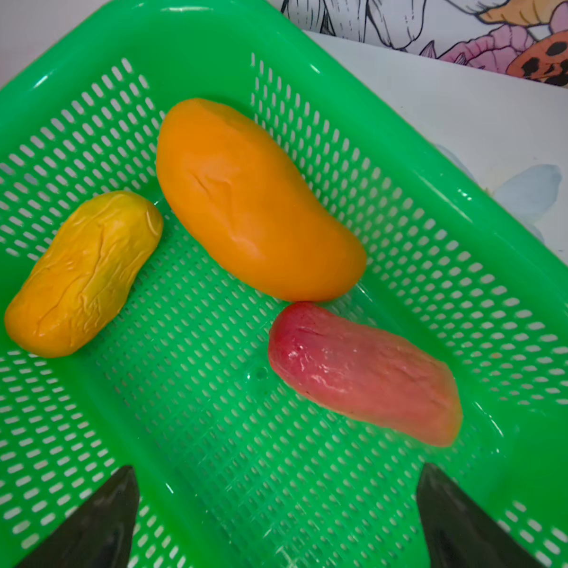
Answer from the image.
(1) Along the gripper's pointing axis, does a displacement of 2 inches bring the fingertips beyond the plane level with the large orange mango located at (252,202)?
Solution: Nope
(2) If the gripper moves 3.3 inches forward, will its fingertips overshoot the smaller yellow mango located at (83,273)?
Solution: Nope
(3) Would a leftward move of the gripper carry it away from the large orange mango located at (252,202)?
Solution: Nope
